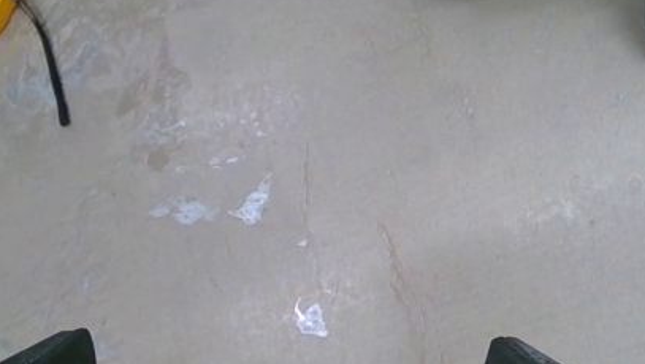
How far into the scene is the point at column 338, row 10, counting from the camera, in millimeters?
Around 374 mm.
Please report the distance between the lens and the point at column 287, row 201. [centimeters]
Around 36.9 cm.
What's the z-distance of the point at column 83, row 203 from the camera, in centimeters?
Around 39.6 cm.
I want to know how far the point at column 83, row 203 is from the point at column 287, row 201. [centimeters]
Around 12.3 cm.
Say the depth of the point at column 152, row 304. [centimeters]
Around 38.0 cm.
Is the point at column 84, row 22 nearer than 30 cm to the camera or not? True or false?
False.
